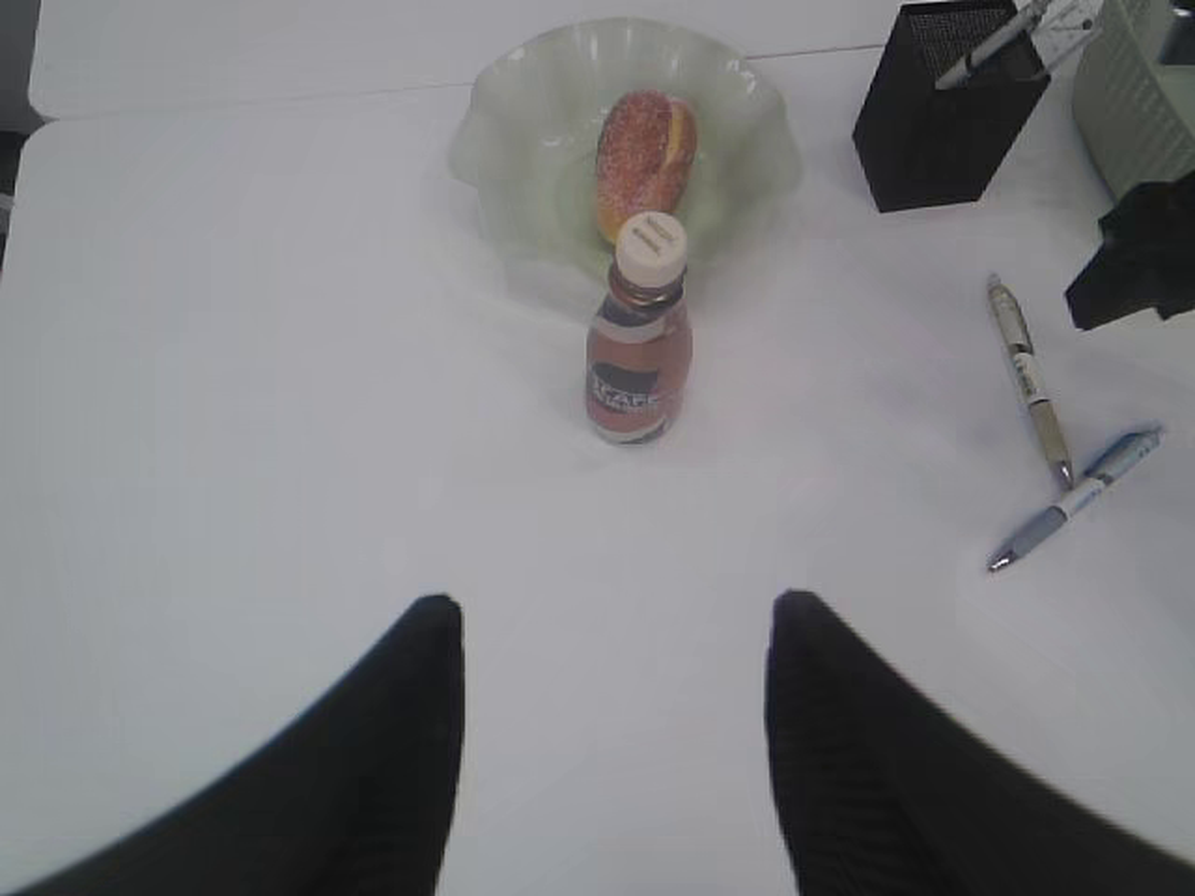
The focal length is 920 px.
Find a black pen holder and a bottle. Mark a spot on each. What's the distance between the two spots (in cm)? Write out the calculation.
Black pen holder: at (943, 122), depth ~ 55.2 cm
Bottle: at (639, 336), depth ~ 45.0 cm
Gap in the image plane ~ 23.1 cm
Depth gap = 55.2 - 45.0 = 10.2 cm
Total distance = sqrt(gap in the image plane**2 + depth gap**2) = sqrt(23.1**2 + 10.2**2) = 25.3 cm
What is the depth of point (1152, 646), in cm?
50.1
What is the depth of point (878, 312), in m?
0.592
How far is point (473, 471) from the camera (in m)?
0.537
